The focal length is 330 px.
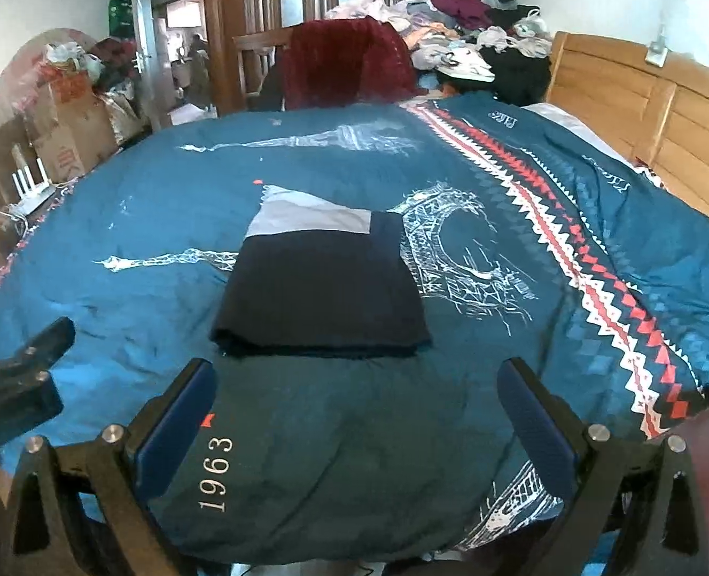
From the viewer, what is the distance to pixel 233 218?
0.610 metres

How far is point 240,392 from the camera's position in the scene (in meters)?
0.346

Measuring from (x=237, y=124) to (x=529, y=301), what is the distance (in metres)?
1.198

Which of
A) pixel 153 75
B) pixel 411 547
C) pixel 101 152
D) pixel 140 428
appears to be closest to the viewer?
pixel 140 428

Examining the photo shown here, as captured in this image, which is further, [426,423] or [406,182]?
[406,182]

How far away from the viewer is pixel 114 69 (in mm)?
1469

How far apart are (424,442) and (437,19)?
1.924 meters

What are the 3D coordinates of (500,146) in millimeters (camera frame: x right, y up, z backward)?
(429, 409, -824)

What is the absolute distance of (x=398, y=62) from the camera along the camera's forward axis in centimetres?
134.6

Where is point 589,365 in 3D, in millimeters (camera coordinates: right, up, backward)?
(290, -99, -323)

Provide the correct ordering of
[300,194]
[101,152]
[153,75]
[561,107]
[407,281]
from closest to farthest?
[407,281], [300,194], [561,107], [101,152], [153,75]

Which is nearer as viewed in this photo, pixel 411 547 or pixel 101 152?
pixel 411 547

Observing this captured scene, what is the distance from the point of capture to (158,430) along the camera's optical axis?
7.0cm

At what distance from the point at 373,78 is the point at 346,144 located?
2.517ft

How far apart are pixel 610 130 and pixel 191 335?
1374 mm

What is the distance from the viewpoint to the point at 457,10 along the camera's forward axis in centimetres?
122.9

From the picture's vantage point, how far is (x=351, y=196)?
25.54 inches

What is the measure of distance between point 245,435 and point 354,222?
382 millimetres

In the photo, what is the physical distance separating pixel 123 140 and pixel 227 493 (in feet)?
7.677

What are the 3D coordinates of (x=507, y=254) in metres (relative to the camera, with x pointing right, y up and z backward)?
(0.254, 0.054, -0.500)

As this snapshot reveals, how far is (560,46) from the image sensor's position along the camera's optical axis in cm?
98.8

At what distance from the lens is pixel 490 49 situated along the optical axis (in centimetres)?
118.8

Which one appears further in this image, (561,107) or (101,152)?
(101,152)
